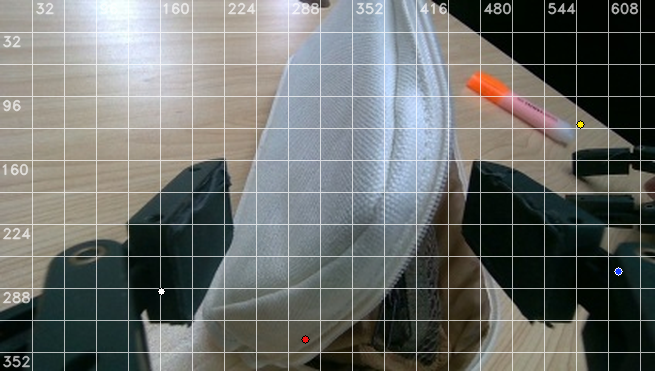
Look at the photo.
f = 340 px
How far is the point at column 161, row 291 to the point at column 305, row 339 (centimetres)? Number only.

4.6

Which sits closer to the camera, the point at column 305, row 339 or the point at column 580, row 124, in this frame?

point at column 305, row 339

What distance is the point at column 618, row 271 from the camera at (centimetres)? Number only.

6.2

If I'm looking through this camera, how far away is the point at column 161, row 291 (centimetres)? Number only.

7.0

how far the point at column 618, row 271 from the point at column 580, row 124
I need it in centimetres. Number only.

43.6

